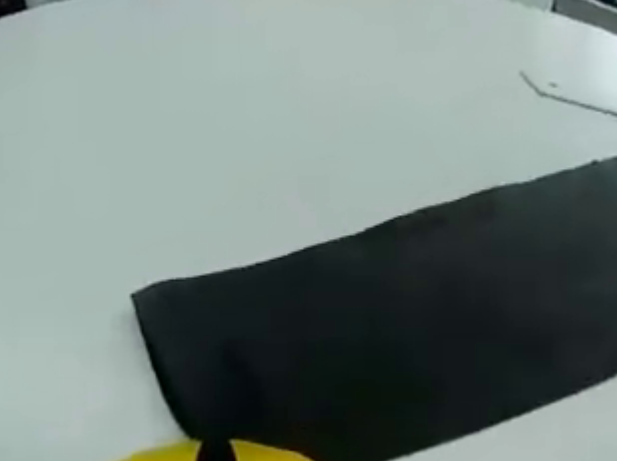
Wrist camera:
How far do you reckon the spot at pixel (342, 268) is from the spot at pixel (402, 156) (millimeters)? It's about 104 mm.
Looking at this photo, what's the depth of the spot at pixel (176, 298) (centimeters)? Its depth is about 15.3 cm.
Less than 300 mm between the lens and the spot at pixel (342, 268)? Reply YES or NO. YES
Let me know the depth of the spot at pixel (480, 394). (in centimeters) 13.4 cm, roughly.
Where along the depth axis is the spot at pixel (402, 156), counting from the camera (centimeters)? Somewhere near 24.4 cm.
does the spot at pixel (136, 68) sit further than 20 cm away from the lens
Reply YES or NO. YES
